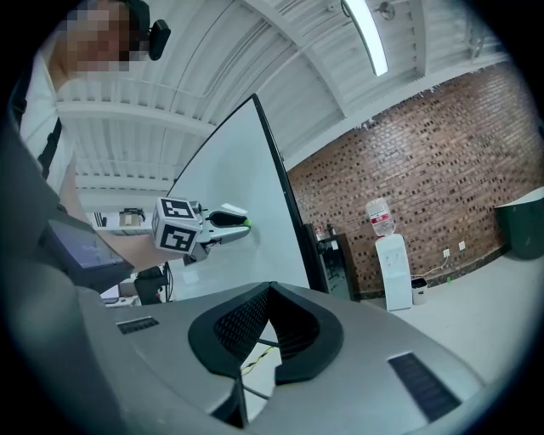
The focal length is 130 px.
### Determine whether point x=245, y=226 is positioned at a distance of less than 0.44 meters from the camera. (yes/no)
Yes

### So how far away from us is point x=332, y=198 in this picture? Answer in a sentence.
From the lens, point x=332, y=198 is about 2.00 meters away.

### Estimate the distance from the camera to point x=337, y=200. Answer in a sentence.
Relative to the camera, point x=337, y=200 sits at a depth of 1.95 meters.

### When you look at this photo, can you tell me which of the two, point x=348, y=241 or point x=251, y=161, is positioned farther away from the camera that took it? Answer in a sentence.
For point x=348, y=241 versus point x=251, y=161, the deeper object is point x=348, y=241.

### Looking at this photo, is point x=175, y=148 or point x=215, y=108 farther from where the picture was taken? Answer in a sentence.
Of point x=175, y=148 and point x=215, y=108, the more remote from the camera is point x=175, y=148.

### dist point x=245, y=226 to point x=348, y=241? Answer in a sentence.
The distance of point x=245, y=226 from point x=348, y=241 is about 2.01 meters.

